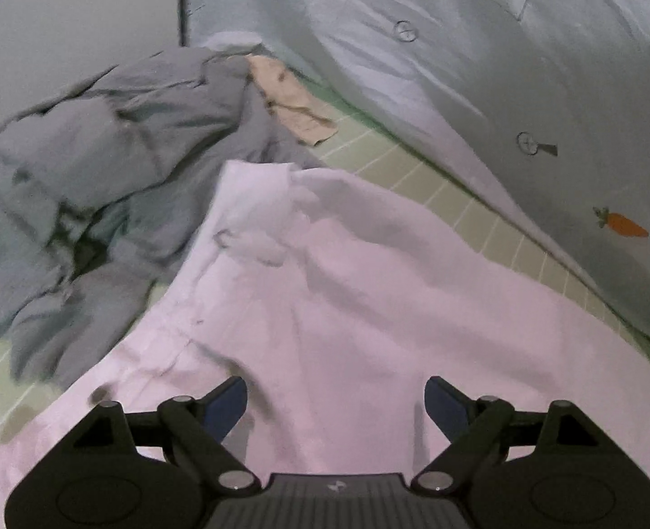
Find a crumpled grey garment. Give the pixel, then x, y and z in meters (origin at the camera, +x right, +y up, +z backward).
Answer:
(110,163), at (-0.132, 0.065, -0.173)

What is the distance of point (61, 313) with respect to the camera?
17.1 cm

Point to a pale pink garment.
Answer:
[359,299]

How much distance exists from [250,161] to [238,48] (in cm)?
32.5

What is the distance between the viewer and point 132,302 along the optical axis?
201mm

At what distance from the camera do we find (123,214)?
8.08 inches

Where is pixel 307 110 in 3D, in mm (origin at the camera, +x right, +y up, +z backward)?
(-21, 182, -368)

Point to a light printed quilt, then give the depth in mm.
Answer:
(517, 87), 264 mm

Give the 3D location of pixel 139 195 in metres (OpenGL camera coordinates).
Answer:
(-0.124, 0.048, -0.199)

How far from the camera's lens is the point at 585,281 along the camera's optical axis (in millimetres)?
324

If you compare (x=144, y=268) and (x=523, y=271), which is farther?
(x=523, y=271)

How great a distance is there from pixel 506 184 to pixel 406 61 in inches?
7.18

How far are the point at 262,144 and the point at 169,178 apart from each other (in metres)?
0.087

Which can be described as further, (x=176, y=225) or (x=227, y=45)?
(x=227, y=45)

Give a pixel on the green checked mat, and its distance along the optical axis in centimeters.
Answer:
(485, 227), 33.9 centimeters

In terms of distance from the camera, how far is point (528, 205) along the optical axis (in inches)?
13.15

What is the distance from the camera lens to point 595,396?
238mm

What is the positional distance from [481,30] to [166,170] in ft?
1.033

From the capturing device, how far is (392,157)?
0.374 meters

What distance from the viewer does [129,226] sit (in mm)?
204

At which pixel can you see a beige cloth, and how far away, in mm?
[291, 100], 358 mm

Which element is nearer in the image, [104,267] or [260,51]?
[104,267]
